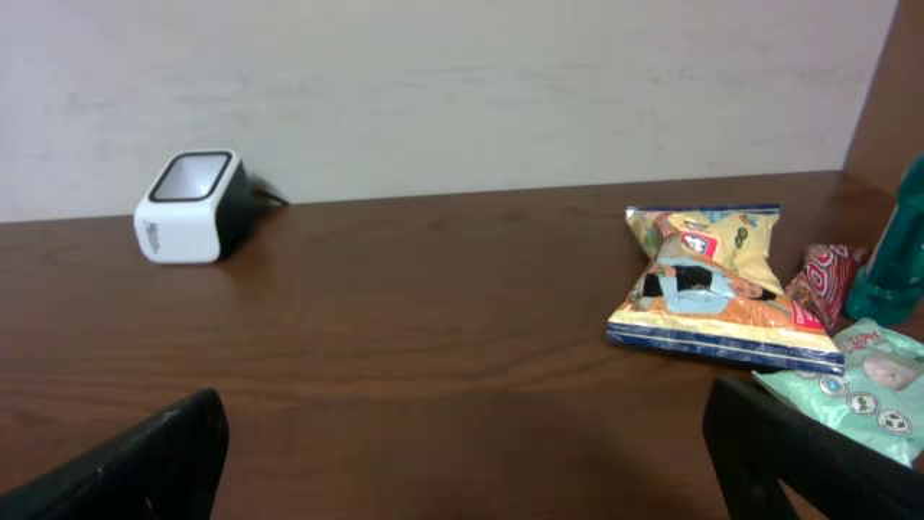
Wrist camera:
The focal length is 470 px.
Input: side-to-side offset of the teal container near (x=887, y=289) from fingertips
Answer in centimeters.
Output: 31.7 centimeters right
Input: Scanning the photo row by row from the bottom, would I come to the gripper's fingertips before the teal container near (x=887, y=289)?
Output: yes
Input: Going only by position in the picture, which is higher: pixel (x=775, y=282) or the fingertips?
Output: pixel (x=775, y=282)
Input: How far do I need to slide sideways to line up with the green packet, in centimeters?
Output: 23.0 centimeters right
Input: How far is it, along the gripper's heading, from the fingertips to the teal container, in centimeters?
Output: about 23.4 centimeters
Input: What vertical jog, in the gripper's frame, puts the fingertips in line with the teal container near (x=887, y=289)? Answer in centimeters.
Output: 9.3 centimeters down
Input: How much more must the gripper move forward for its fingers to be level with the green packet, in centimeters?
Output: about 13.5 centimeters
